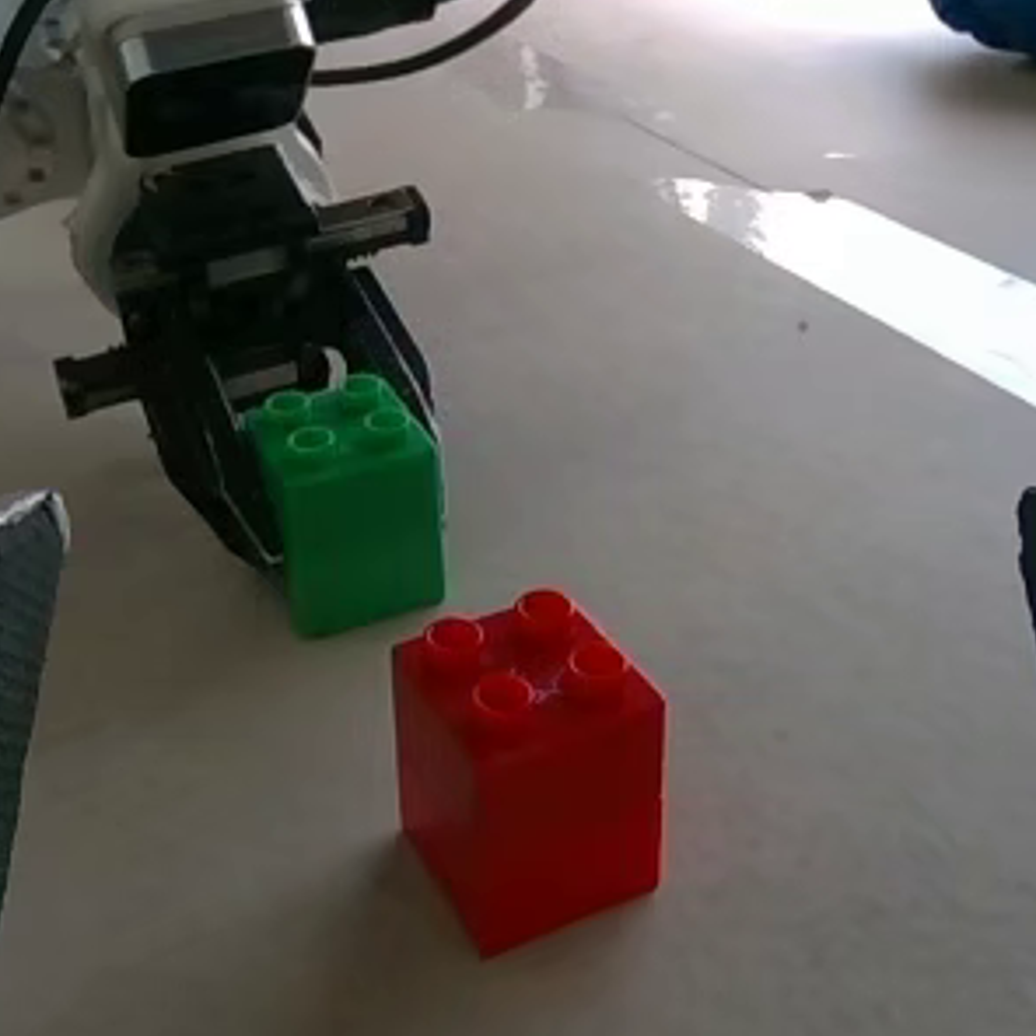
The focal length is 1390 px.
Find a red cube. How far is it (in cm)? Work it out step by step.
Location: (530, 757)
Endpoints: (473, 617), (594, 915)
Span in the image = √((594 - 473)² + (915 - 617)²) = 322 px
Real span ≈ 4.8 cm
Depth = focal length × real span / span in the image = 1390 × 4.8 / 322 = 20.7 cm
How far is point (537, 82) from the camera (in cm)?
64.1
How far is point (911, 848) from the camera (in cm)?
21.6
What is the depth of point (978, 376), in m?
0.356
